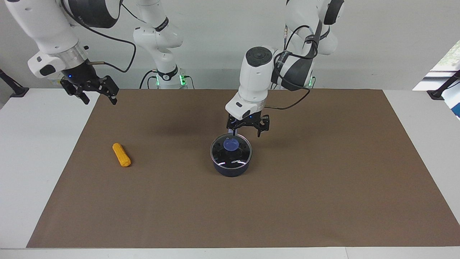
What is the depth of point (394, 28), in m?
1.645
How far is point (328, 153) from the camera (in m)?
0.998
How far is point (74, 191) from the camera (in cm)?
88.4
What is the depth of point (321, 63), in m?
1.897
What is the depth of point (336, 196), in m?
0.886
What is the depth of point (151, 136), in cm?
104.8
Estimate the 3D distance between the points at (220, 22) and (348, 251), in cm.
153.0
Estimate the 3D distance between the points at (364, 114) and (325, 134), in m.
0.269
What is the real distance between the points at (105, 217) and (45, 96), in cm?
81.4
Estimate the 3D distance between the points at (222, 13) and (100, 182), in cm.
129.5
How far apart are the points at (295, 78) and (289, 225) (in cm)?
54.3
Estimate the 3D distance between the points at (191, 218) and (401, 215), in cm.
80.8
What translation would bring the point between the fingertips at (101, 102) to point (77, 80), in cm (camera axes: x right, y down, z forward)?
0.9, -4.3, -12.6
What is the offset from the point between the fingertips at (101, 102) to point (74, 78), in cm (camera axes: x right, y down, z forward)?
0.8, -4.8, -13.2
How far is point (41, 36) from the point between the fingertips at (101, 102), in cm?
26.4
